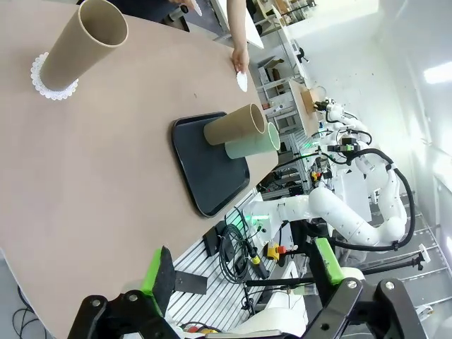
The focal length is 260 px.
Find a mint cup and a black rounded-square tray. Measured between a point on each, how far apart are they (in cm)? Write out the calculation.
Mint cup: pixel (264, 143), depth ≈ 72.8 cm
Black rounded-square tray: pixel (215, 176), depth ≈ 72.4 cm
Offset across the image ≈ 17.1 cm
Depth offset = 72.8 - 72.4 = 0.4 cm
Total distance = √(offset across the image² + depth offset²) = √(17.1² + 0.4²) = 17.1 cm
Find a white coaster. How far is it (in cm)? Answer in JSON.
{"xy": [51, 94], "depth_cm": 34.5}
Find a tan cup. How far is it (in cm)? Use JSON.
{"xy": [96, 30], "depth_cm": 31.9}
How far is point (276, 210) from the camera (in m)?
1.115
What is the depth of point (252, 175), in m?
0.940
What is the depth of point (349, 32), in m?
3.569
